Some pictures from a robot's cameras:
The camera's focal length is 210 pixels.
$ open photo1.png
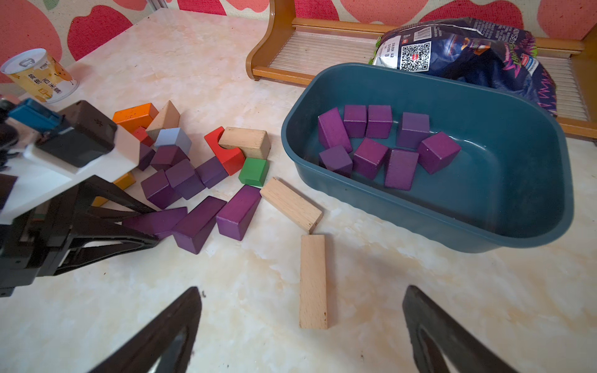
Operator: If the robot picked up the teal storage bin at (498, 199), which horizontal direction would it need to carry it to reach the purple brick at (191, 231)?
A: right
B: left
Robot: B
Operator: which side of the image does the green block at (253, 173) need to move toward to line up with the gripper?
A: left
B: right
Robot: B
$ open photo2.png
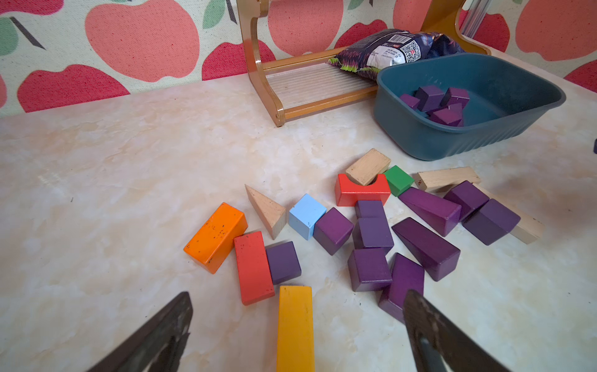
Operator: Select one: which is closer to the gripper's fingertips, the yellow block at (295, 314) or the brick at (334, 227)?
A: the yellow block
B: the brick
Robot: A
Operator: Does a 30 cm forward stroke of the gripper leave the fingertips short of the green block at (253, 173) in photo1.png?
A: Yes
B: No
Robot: B
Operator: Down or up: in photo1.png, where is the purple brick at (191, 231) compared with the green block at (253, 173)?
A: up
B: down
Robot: B
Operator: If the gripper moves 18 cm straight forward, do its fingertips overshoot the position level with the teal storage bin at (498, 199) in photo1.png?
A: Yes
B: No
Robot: A
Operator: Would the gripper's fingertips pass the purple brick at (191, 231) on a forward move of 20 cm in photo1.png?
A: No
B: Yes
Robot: B
